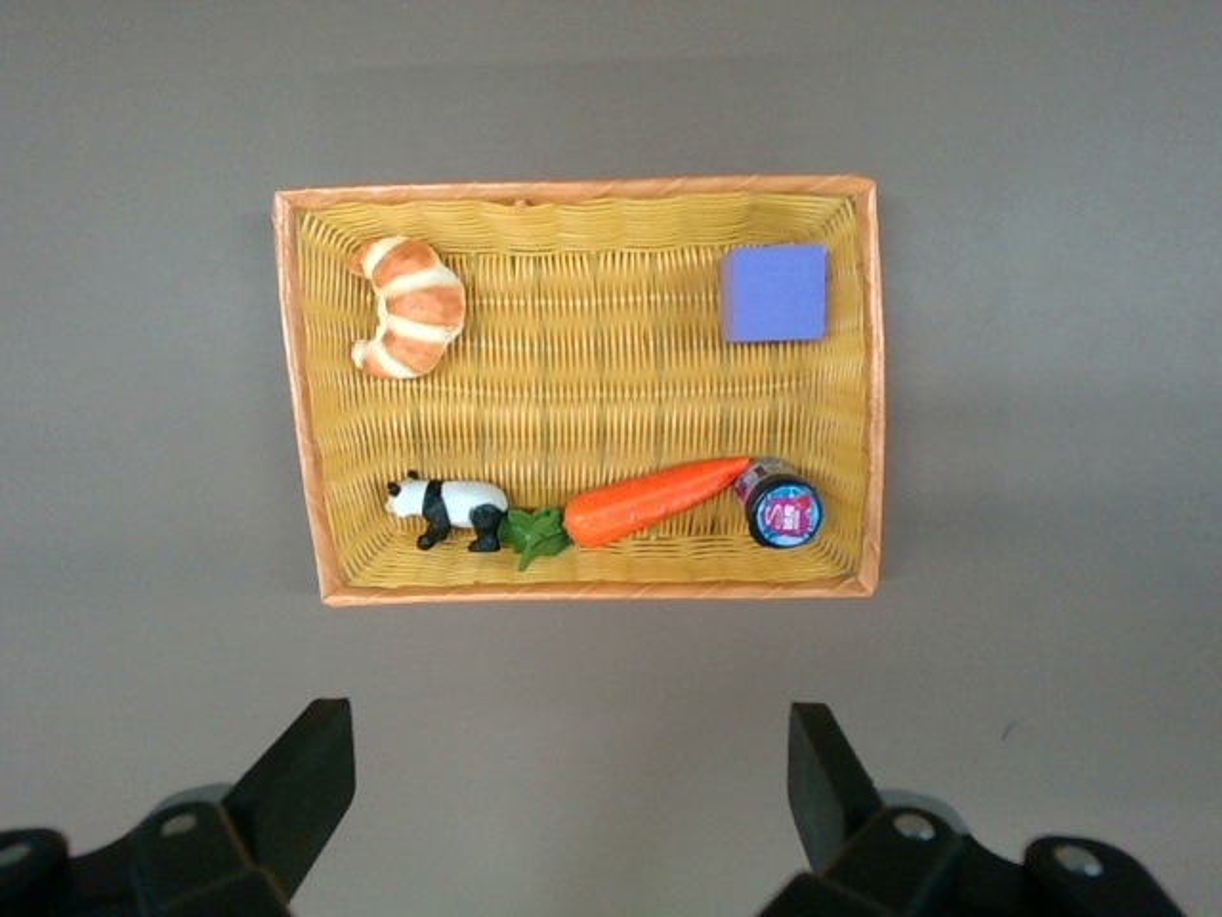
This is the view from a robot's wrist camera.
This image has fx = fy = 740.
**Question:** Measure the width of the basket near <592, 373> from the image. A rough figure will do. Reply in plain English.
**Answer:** About 11 inches.

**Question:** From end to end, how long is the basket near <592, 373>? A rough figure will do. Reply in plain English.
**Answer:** Best guess, 16 inches.

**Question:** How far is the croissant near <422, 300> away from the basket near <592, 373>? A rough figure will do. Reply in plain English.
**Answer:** About 5 inches, straight-line.

